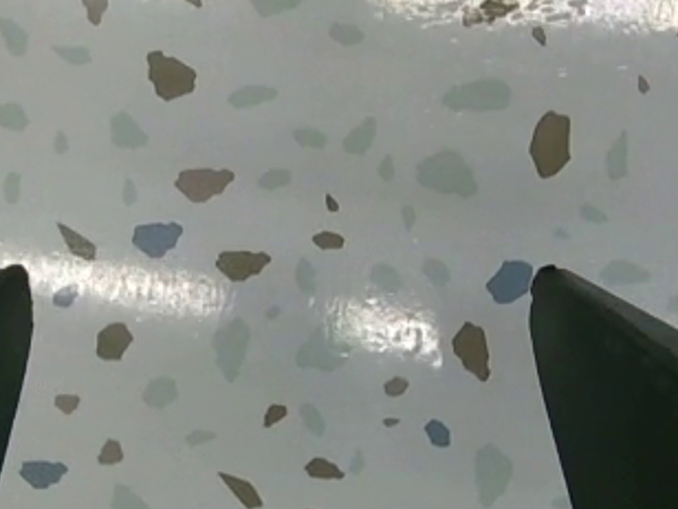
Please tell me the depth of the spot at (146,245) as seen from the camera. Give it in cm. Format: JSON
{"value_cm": 30.3}
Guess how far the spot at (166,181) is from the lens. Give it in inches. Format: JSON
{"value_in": 11.7}
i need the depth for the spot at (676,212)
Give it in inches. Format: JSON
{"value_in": 10.7}
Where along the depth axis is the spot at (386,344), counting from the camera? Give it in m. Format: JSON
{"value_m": 0.294}
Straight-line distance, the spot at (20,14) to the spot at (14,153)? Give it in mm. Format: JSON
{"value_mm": 50}
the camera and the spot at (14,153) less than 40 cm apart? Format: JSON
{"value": true}
